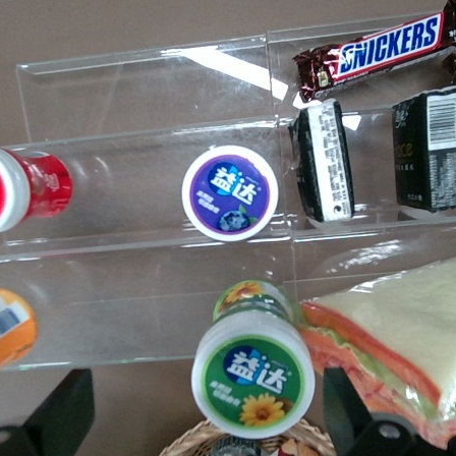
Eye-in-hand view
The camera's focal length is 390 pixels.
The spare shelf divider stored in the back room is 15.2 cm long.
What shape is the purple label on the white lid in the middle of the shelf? Round, like a circle
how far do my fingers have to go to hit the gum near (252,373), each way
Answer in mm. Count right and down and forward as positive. (17, 9, 16)
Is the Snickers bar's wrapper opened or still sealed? It looks sealed
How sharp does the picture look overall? It looks a little soft and grainy, though the large lettering can still be read.
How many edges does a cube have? A cube has 12 edges.
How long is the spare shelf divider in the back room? The spare shelf divider is 15.2 cm long.
